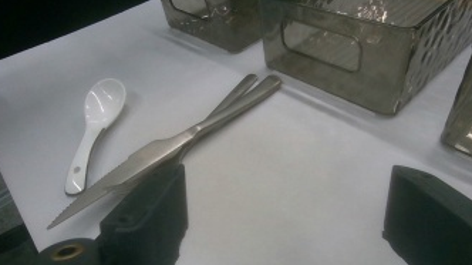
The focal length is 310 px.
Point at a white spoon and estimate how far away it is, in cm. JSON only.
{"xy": [104, 100], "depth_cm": 31.0}
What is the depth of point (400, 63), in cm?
22.3
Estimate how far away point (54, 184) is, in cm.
25.4
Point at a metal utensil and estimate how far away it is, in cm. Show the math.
Location: (165, 151)
Edges: (49, 229), (274, 77)
Size in pixels = √((274 - 49)² + (229 - 77)²) = 272 px
Real size ≈ 22.8 cm
Depth = focal length × real size / size in pixels = 310 × 22.8 / 272 = 26.0 cm
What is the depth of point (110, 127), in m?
0.30
